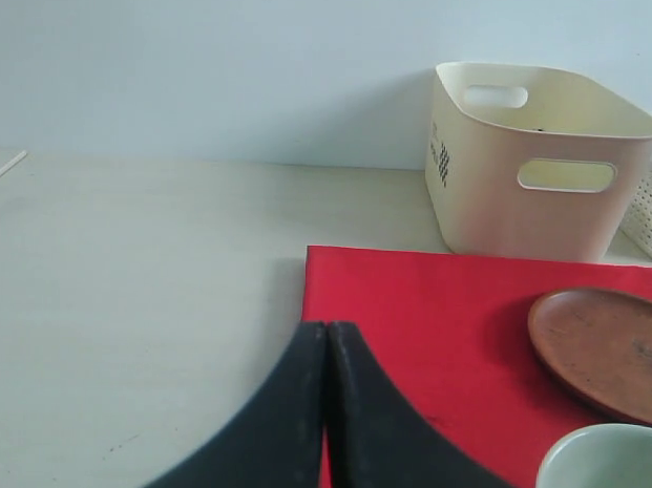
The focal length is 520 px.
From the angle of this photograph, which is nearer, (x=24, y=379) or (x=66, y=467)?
(x=66, y=467)

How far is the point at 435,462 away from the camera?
0.219 feet

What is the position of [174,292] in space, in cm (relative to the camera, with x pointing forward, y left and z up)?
(44.5, 12.9, -4.1)

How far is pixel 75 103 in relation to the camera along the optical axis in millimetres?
630

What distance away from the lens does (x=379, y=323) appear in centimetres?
40.5

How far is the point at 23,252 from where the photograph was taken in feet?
1.583

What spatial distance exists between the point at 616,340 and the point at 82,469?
1.218 ft

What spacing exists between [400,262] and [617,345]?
7.04 inches

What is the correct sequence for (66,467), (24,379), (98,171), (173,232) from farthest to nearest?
(98,171), (173,232), (24,379), (66,467)

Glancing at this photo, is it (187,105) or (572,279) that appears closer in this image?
(572,279)

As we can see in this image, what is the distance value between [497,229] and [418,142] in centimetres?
22.5

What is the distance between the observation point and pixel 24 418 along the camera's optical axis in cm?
33.2

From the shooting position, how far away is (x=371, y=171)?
68.1 cm

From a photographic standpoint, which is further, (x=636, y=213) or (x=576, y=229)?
(x=636, y=213)

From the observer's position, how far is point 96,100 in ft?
2.063

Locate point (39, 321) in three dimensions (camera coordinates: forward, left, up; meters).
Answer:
(0.406, 0.221, -0.060)

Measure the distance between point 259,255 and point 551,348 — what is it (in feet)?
0.869

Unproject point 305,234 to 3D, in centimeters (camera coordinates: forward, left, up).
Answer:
(53.6, 2.2, 1.0)

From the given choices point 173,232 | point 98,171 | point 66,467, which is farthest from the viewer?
point 98,171

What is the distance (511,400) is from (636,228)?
0.328 meters

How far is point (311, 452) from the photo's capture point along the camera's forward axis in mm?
69

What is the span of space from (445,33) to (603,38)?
183 millimetres

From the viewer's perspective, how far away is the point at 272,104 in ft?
2.077
